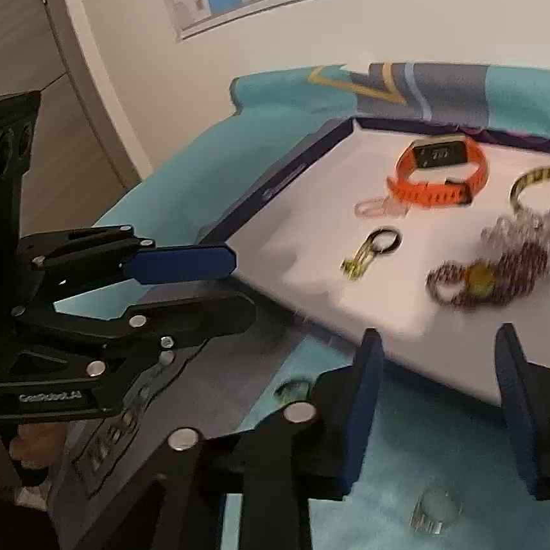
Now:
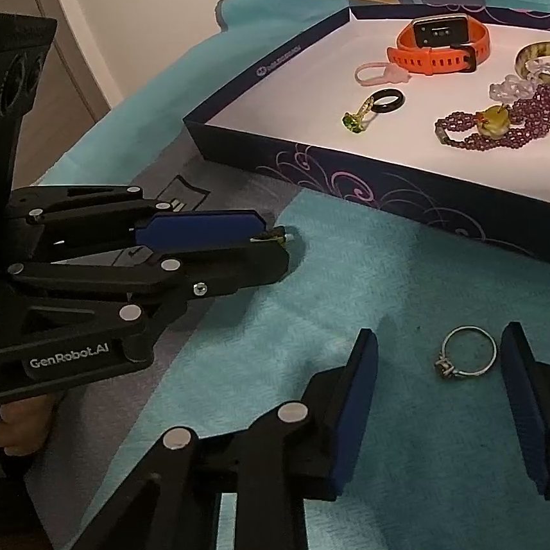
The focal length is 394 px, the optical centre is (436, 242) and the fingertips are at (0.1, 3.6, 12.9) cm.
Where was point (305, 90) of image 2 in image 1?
[310, 212]
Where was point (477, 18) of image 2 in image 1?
[476, 139]
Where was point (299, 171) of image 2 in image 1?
[301, 325]
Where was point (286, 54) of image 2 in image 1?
[291, 174]
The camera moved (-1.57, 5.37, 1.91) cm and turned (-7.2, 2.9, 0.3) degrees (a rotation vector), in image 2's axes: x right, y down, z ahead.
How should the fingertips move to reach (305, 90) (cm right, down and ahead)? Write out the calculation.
In image 1: (310, 212)
Lens distortion: too large to triangulate
Depth by eye: about 25.7 cm
Right of the camera: about -9.4 cm
Down from the camera: about -10.9 cm
From the fingertips = (right, down, depth) - fingertips = (-9.4, -10.9, 25.7) - (0.1, 3.6, 12.9) = (-9.5, -14.5, 12.8) cm
Between the fingers? no
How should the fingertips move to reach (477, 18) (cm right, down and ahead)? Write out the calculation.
In image 1: (476, 139)
Lens distortion: too large to triangulate
Depth by eye: about 25.9 cm
Right of the camera: about 3.0 cm
Down from the camera: about -16.7 cm
From the fingertips = (right, down, depth) - fingertips = (3.0, -16.7, 25.9) - (0.1, 3.6, 12.9) = (2.9, -20.3, 13.0) cm
Between the fingers? no
